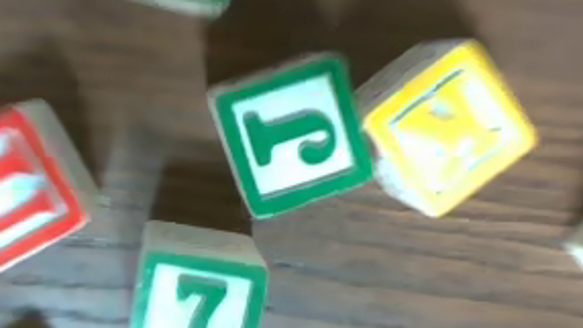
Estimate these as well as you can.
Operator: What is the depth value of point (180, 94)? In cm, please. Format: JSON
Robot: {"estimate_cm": 17}
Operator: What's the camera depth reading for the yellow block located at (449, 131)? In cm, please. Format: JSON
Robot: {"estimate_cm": 16}
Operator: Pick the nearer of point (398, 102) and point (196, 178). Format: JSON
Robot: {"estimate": "point (398, 102)"}
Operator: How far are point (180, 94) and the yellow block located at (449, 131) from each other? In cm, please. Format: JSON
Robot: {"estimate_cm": 7}
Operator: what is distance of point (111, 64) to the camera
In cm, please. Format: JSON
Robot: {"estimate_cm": 17}
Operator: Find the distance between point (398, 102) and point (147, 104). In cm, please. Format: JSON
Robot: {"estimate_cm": 6}
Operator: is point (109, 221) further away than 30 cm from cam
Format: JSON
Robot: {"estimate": false}
